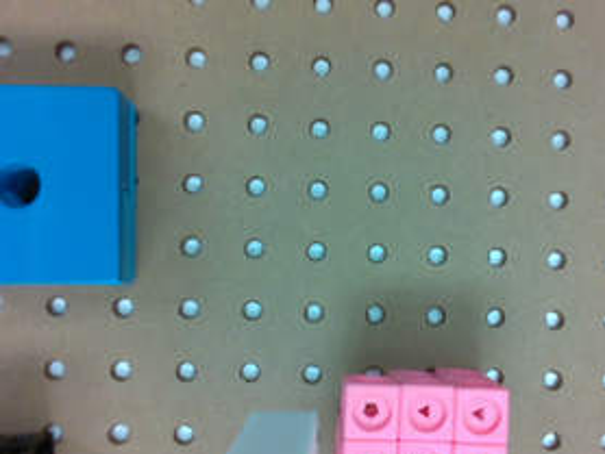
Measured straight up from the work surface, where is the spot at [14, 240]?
0.03 m
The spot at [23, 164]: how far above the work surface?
0.03 m
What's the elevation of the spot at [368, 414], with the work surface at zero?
0.04 m
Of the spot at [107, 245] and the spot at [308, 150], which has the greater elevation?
the spot at [107, 245]
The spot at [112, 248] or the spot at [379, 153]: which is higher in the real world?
the spot at [112, 248]
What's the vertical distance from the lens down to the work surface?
0.27 m
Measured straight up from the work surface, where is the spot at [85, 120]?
0.03 m
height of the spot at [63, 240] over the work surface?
0.03 m
